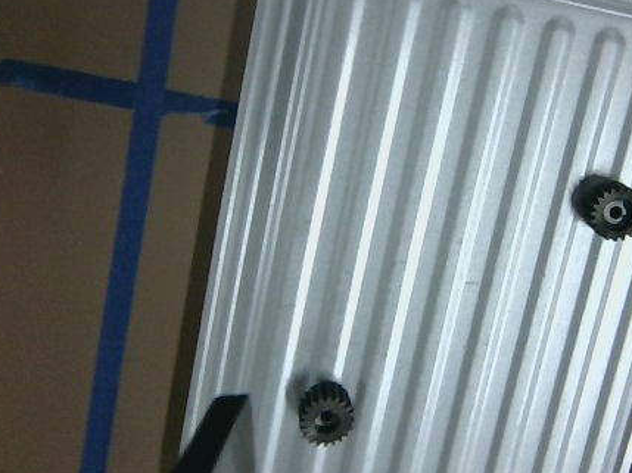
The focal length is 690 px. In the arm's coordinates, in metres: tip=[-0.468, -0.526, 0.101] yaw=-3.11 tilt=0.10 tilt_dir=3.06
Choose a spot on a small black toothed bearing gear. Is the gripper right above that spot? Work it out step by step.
Small black toothed bearing gear: pixel (610, 207)
Going straight down, the gripper lands at: (408, 273)
Gap right in the picture ≈ 0.077 m
Gap up in the picture ≈ 0.025 m
Picture right, in the arm's axes = (cos(yaw), sin(yaw)) = (cos(-3.11), sin(-3.11)) = (-1.000, -0.032)
Picture up, in the arm's axes = (-sin(yaw), cos(yaw)) = (0.032, -1.000)
Move = gap right · picture right + gap up · picture up = 0.077 · (-1.000, -0.032) + 0.025 · (0.032, -1.000) = (-0.076, -0.027) m
Goal = tip + move = (-0.468, -0.526) + (-0.076, -0.027) = (-0.544, -0.553) m
Distance to move = √((-0.076)² + (-0.027)²) = 0.081 m
Lined up (within 0.02 m)? 0.081 ≥ 0.02, so no
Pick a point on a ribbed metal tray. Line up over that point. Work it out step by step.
Ribbed metal tray: pixel (453, 64)
Going straight down, the gripper lands at: (408, 273)
Gap right in the picture ≈ 0.019 m
Gap up in the picture ≈ 0.080 m
Picture right, in the arm's axes = (cos(yaw), sin(yaw)) = (cos(-3.11), sin(-3.11)) = (-1.000, -0.032)
Picture up, in the arm's axes = (-sin(yaw), cos(yaw)) = (0.032, -1.000)
Move = gap right · picture right + gap up · picture up = 0.019 · (-1.000, -0.032) + 0.080 · (0.032, -1.000) = (-0.016, -0.081) m
Goal = tip + move = (-0.468, -0.526) + (-0.016, -0.081) = (-0.484, -0.607) m
Distance to move = √((-0.016)² + (-0.081)²) = 0.083 m
Lined up to begin with (within 0.02 m)? 0.083 ≥ 0.02, so no
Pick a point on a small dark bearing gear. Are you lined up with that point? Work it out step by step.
Small dark bearing gear: pixel (324, 410)
Going straight down, the gripper lands at: (408, 273)
Gap right in the picture ≈ -0.035 m
Gap up in the picture ≈ -0.050 m
Picture right, in the arm's axes = (cos(yaw), sin(yaw)) = (cos(-3.11), sin(-3.11)) = (-1.000, -0.032)
Picture up, in the arm's axes = (-sin(yaw), cos(yaw)) = (0.032, -1.000)
Move = gap right · picture right + gap up · picture up = -0.035 · (-1.000, -0.032) + (-0.050) · (0.032, -1.000) = (0.033, 0.051) m
Goal = tip + move = (-0.468, -0.526) + (0.033, 0.051) = (-0.435, -0.475) m
Distance to move = √(0.033² + 0.051²) = 0.061 m
Lined up (within 0.02 m)? 0.061 ≥ 0.02, so no
